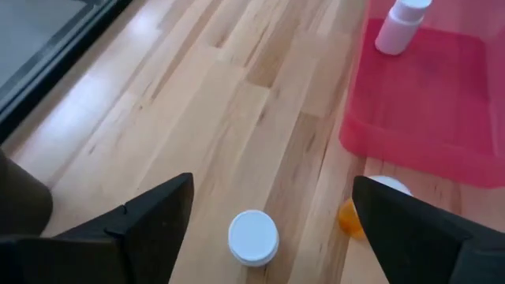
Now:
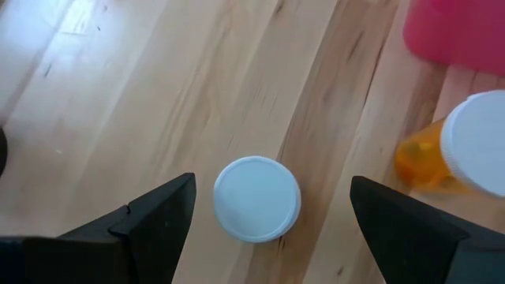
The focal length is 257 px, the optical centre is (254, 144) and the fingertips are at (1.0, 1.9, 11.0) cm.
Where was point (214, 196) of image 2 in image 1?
[228, 236]
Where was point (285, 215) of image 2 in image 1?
[269, 248]
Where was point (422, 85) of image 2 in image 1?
[352, 169]
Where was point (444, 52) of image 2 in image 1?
[364, 147]
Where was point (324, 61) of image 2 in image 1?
[291, 152]
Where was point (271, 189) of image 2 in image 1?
[262, 230]
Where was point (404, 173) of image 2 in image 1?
[344, 226]
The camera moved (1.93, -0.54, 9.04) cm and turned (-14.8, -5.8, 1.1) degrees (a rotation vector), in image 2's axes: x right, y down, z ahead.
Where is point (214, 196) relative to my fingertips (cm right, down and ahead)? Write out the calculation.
Same point in image 1: (228, 236)
Lens distortion: small
Corrected for the turn = (228, 236) rotated by (14.8, 5.8, -1.1) degrees = (256, 166)
Parallax in x = 256 - 214 = 42 px
Pixels from centre = 256 - 254 = 2 px
Depth = (focal length * move right - pixels from centre * move ahead) / parallax = (257 * 1.93 - 2 * 9.04) / 42 = (496.01 - 18.08) / 42 = 477.93 / 42 = 11.4 cm
Right of the camera = (x - centre x) * depth / focal length = (214 - 254) * 11.4 / 257 = -1.8 cm
Down from the camera = (y - centre y) * depth / focal length = (196 - 144) * 11.4 / 257 = 2.3 cm
From the fingertips = (right, down, depth) - fingertips = (-1.8, 2.3, 11.4) - (1.0, 1.9, 11.0) = (-2.8, 0.4, 0.4) cm
Would closing now pinch that exact spot? maybe
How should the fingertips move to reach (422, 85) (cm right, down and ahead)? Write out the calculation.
Same point in image 1: (352, 169)
Lens distortion: small
Corrected for the turn = (352, 169) rotated by (14.8, 5.8, -1.1) degrees = (384, 99)
Parallax in x = 384 - 422 = -38 px
Pixels from centre = 384 - 254 = 130 px
Depth = (focal length * move right - pixels from centre * move ahead) / parallax = (257 * 1.93 - 130 * 9.04) / (-38) = (496.01 - 1175.2) / (-38) = -679.19 / (-38) = 17.9 cm
Right of the camera ~ 11.9 cm
Down from the camera ~ -4.2 cm
From the fingertips = (right, down, depth) - fingertips = (11.9, -4.2, 17.9) - (1.0, 1.9, 11.0) = (10.9, -6.1, 6.9) cm
Would closing now pinch that exact spot? no
